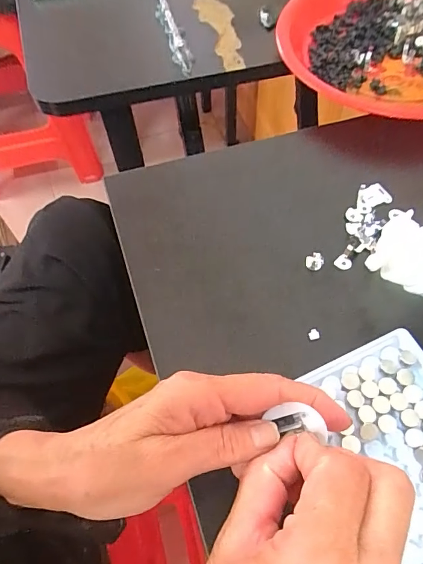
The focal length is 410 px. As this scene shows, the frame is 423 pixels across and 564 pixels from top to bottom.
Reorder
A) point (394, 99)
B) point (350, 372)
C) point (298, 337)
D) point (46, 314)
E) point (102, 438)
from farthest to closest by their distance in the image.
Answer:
point (394, 99)
point (46, 314)
point (298, 337)
point (350, 372)
point (102, 438)

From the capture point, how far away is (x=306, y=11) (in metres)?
0.47

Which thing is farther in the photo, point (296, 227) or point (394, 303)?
point (296, 227)

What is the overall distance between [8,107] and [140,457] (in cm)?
154.6

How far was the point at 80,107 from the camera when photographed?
441 millimetres

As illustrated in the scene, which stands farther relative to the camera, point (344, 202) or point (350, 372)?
point (344, 202)

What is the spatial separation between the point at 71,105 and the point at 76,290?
0.655 ft

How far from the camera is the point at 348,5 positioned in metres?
0.48

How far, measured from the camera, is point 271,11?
0.51 meters

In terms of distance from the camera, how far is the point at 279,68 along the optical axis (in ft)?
1.51

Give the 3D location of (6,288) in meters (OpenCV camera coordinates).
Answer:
(-0.161, 0.010, 0.338)

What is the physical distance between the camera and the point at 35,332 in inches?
13.17

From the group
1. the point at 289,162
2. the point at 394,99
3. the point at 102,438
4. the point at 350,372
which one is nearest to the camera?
the point at 102,438

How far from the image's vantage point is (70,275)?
1.108 feet

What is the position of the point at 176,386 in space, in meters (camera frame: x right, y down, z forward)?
(-0.016, 0.050, 0.186)

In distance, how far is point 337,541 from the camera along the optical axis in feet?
0.37

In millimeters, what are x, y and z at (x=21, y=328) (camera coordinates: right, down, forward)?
(-150, 40, 334)

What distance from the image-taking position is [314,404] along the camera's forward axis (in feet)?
0.62

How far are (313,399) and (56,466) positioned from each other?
0.12 metres

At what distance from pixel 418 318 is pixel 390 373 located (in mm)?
51

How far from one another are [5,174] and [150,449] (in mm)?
1327

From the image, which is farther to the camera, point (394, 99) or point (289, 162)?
point (394, 99)

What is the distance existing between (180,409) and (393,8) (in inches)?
19.39
